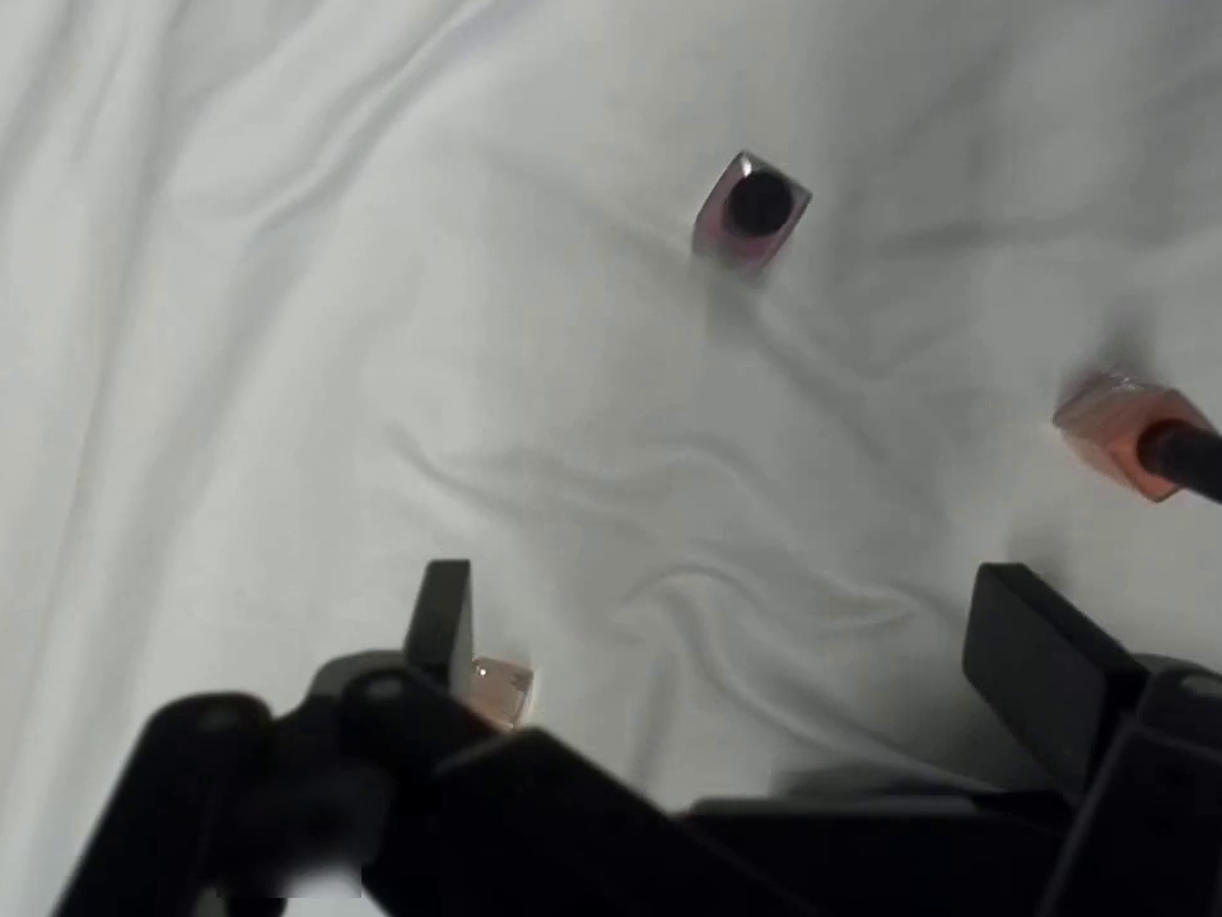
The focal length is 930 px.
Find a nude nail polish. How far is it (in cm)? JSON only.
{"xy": [1139, 431], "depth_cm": 28.3}
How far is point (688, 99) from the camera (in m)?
0.324
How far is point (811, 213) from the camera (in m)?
0.325
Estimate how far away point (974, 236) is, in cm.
31.8
